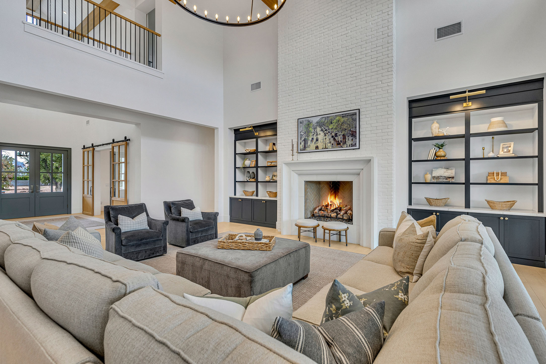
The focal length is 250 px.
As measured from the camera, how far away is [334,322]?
0.75m

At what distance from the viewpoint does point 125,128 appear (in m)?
6.55

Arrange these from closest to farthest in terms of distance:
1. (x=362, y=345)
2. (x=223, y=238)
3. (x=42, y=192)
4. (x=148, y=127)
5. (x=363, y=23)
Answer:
1. (x=362, y=345)
2. (x=223, y=238)
3. (x=363, y=23)
4. (x=148, y=127)
5. (x=42, y=192)

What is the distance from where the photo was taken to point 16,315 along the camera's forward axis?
0.80m

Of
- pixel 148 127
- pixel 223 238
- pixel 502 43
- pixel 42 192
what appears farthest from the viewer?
pixel 42 192

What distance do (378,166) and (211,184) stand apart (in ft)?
16.3

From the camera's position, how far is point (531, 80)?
3.59m

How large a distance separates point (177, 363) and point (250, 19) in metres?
3.82

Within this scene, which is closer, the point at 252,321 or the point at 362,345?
the point at 362,345

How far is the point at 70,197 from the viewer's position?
8.46 m

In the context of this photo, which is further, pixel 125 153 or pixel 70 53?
pixel 125 153

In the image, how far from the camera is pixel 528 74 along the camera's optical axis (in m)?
3.48

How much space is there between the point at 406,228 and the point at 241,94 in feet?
17.8

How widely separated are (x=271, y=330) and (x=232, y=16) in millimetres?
7401

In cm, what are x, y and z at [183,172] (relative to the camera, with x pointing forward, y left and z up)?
(692, 249, 26)

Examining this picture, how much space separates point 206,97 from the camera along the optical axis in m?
6.49

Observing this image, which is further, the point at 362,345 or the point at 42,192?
the point at 42,192

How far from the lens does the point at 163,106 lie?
5.48 metres

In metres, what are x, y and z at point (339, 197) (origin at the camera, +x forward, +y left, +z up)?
(5.39, -1.43, -0.34)

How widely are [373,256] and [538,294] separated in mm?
1913

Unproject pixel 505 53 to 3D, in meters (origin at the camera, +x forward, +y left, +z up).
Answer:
(3.64, -3.39, 1.87)

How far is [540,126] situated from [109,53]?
707 cm

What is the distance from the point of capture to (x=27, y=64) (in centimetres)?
375
